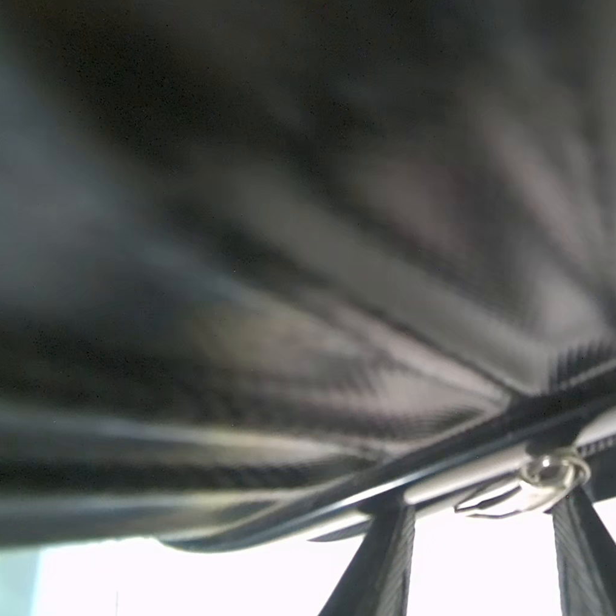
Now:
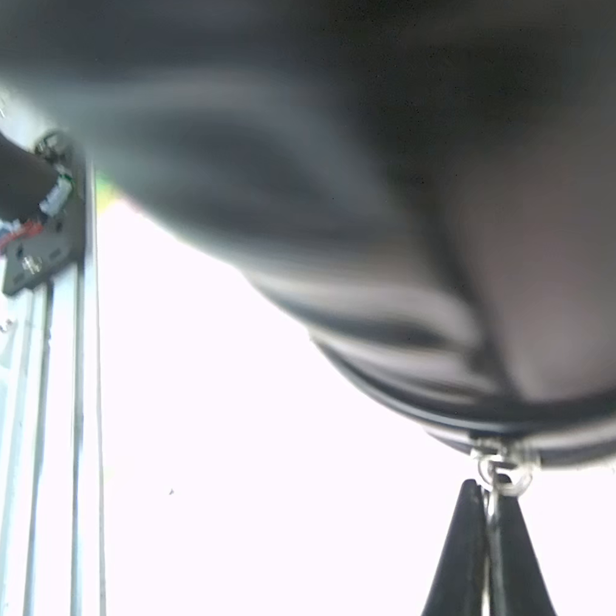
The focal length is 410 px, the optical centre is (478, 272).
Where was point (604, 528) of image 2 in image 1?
[530, 536]
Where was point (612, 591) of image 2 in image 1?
[528, 595]
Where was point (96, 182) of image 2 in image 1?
hidden
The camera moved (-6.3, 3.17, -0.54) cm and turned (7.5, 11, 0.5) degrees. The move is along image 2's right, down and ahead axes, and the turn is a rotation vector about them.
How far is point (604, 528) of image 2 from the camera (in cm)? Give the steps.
Same point in image 1: (530, 536)
Lens distortion: small, but non-square pixels can throw off triangulation
Depth by eye ≈ 17.3 cm
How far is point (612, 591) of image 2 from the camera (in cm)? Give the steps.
Same point in image 1: (528, 595)
Lens distortion: small, but non-square pixels can throw off triangulation
Depth by eye ≈ 16.3 cm
